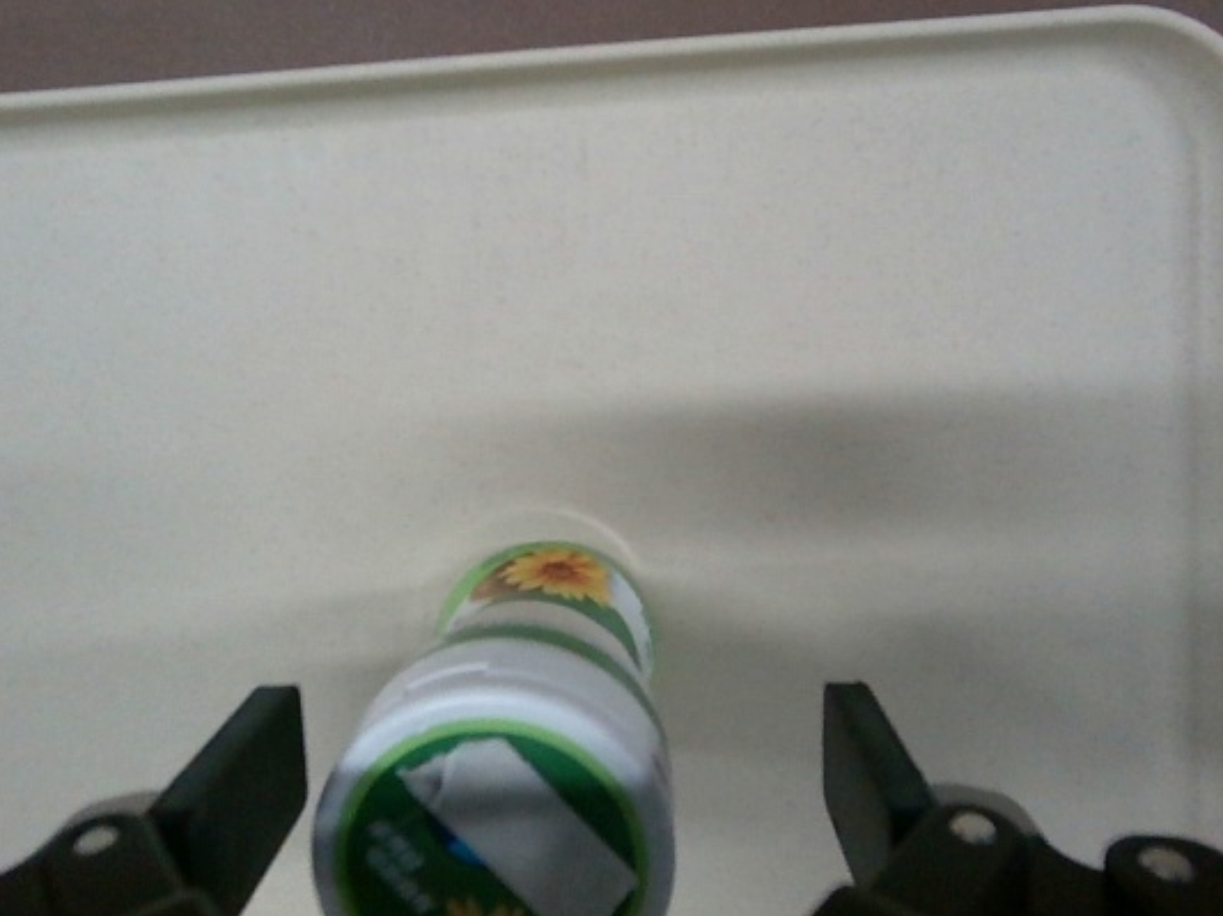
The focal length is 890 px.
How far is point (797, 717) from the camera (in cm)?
21.4
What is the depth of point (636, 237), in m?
0.203
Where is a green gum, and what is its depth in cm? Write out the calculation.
Position in the image: (510, 800)
Edge pixels: (352, 739), (664, 739)
Apparent size = 664 − 352 = 312 px
Physical size ≈ 4.7 cm
Depth = focal length × physical size ÷ apparent size = 890 × 4.7 ÷ 312 = 13.4 cm
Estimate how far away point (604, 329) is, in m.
0.205
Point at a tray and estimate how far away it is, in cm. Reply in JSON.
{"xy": [912, 295], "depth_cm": 20.3}
